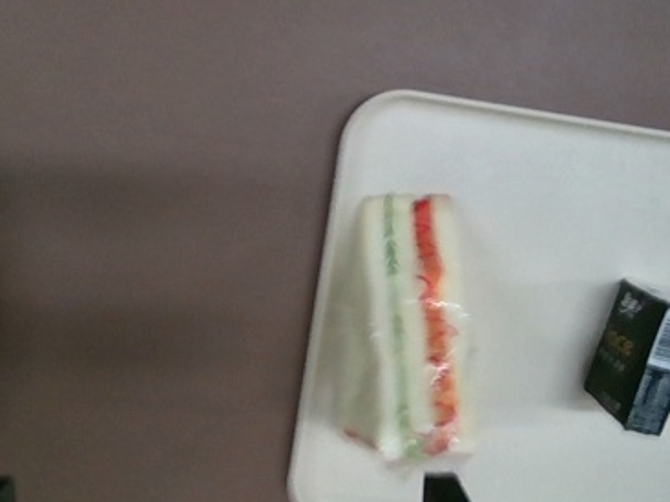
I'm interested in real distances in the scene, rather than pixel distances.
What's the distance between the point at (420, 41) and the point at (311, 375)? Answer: The 3D distance between the point at (420, 41) and the point at (311, 375) comes to 8.0 inches.
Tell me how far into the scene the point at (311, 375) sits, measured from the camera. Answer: The point at (311, 375) sits 16.6 inches from the camera.
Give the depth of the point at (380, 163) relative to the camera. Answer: Along the camera's viewing axis, the point at (380, 163) is 15.8 inches out.
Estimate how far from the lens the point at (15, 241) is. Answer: Looking through the camera, the point at (15, 241) is about 15.6 inches away.
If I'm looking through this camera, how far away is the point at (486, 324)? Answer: Looking through the camera, the point at (486, 324) is about 16.7 inches away.
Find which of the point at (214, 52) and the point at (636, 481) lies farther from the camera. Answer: When the point at (214, 52) and the point at (636, 481) are compared by camera distance, the farther is the point at (636, 481).
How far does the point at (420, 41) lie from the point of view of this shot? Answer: The estimated depth of the point at (420, 41) from the camera is 15.4 inches.
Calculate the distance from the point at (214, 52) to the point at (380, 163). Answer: Taking depth into account, the point at (214, 52) and the point at (380, 163) are 4.4 inches apart.
